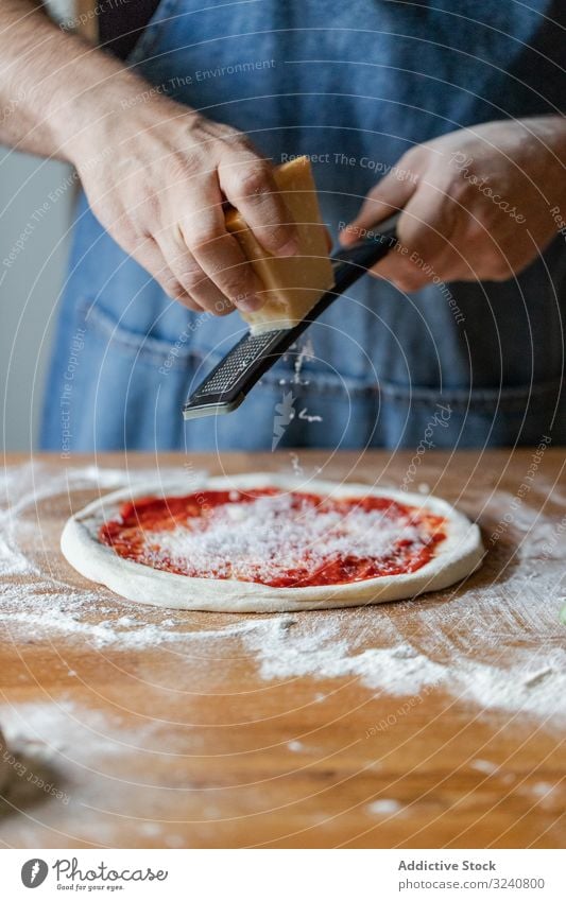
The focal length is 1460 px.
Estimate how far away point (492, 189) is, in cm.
112.8
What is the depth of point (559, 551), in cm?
104.1
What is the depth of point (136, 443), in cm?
131.2
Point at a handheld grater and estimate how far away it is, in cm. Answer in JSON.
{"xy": [280, 341], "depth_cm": 95.0}
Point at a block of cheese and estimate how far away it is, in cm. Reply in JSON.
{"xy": [288, 271], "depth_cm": 95.9}
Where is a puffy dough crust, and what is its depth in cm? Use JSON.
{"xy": [261, 594], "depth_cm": 92.1}
